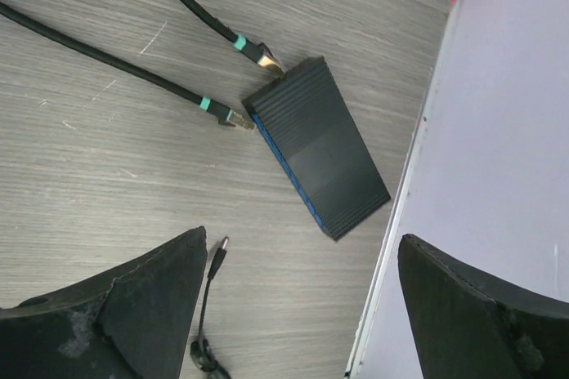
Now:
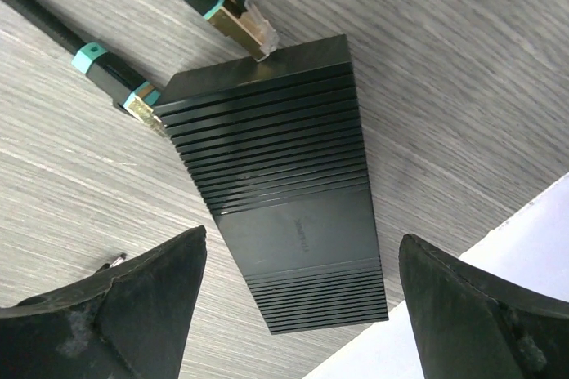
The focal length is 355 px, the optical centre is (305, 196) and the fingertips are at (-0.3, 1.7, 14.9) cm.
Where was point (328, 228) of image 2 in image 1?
[340, 146]
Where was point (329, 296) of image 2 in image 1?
[355, 194]
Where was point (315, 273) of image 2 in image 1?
[343, 179]
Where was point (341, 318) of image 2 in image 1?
[368, 209]
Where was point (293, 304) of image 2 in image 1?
[340, 209]
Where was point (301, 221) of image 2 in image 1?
[327, 147]
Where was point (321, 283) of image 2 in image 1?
[348, 186]
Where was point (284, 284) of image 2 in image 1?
[330, 195]
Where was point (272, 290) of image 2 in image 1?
[326, 203]
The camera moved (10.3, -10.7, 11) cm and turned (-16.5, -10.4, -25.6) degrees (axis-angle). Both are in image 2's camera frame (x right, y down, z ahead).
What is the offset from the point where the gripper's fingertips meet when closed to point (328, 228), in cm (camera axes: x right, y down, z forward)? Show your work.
Same point in image 1: (340, 146)
Lens distortion: small
With the camera's turn undone = (340, 146) rotated by (16.5, 10.4, 25.6) degrees = (456, 72)
Shift in y = 72 − 228 = -156 px
Pixels from centre = 72 − 196 = -124 px
Depth = (focal length × move down − pixels from centre × move ahead) ÷ shift = (355 × (-10.7) − (-124) × 11) ÷ (-156) = (-3798.5 − (-1364)) ÷ (-156) = -2434.5 ÷ (-156) = 15.6 cm
Right of the camera = (x − centre x) × depth ÷ focal length = (328 − 305) × 15.6 ÷ 355 = 1.0 cm
Down from the camera = (y − centre y) × depth ÷ focal length = (228 − 196) × 15.6 ÷ 355 = 1.4 cm
From the fingertips = (right, down, depth) − fingertips = (1.0, 1.4, 15.6) − (-0.3, 1.7, 14.9) = (1.3, -0.3, 0.7) cm
Would the fingertips close on that exact spot? maybe
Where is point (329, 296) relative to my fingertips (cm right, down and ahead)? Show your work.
Same point in image 1: (355, 194)
Lens distortion: small
With the camera's turn undone = (355, 194) rotated by (16.5, 10.4, 25.6) degrees = (444, 129)
Shift in y = 129 − 296 = -167 px
Pixels from centre = 129 − 196 = -67 px
Depth = (focal length × move down − pixels from centre × move ahead) ÷ shift = (355 × (-10.7) − (-67) × 11) ÷ (-167) = (-3798.5 − (-737)) ÷ (-167) = -3061.5 ÷ (-167) = 18.3 cm
Right of the camera = (x − centre x) × depth ÷ focal length = (329 − 305) × 18.3 ÷ 355 = 1.2 cm
Down from the camera = (y − centre y) × depth ÷ focal length = (296 − 196) × 18.3 ÷ 355 = 5.2 cm
From the fingertips = (right, down, depth) − fingertips = (1.2, 5.2, 18.3) − (-0.3, 1.7, 14.9) = (1.5, 3.5, 3.4) cm
Would the fingertips close on that exact spot? no
